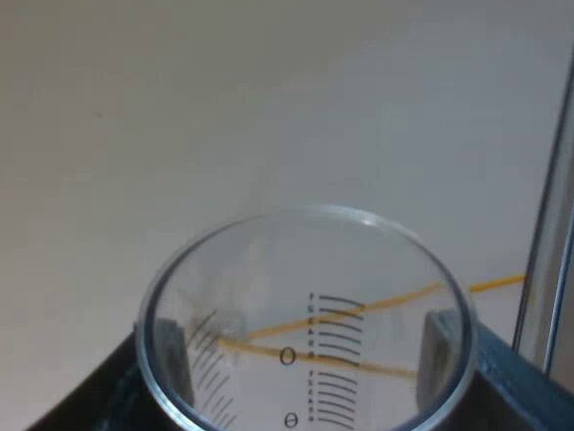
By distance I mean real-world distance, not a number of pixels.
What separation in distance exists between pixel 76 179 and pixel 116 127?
94mm

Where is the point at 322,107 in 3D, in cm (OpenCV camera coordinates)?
(5.5, -16.9, 94.2)

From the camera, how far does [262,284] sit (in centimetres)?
11.9

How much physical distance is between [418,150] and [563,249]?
0.820m

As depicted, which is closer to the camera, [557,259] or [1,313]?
[557,259]

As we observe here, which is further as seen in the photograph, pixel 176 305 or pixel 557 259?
pixel 557 259

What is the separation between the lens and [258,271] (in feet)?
0.382

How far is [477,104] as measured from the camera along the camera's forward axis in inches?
39.20

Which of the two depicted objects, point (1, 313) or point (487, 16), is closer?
point (1, 313)

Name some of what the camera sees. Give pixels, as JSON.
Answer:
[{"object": "clear measuring glass", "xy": [307, 302]}]

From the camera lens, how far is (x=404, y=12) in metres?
0.953

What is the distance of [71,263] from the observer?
2.841 ft

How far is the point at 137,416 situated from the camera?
0.087 meters

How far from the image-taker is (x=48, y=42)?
0.811 meters

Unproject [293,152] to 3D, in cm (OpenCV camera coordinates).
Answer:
(1.0, -9.9, 93.9)

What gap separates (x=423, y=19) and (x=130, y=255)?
0.587 metres

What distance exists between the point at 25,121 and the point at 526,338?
794 mm

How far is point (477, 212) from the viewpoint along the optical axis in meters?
1.006
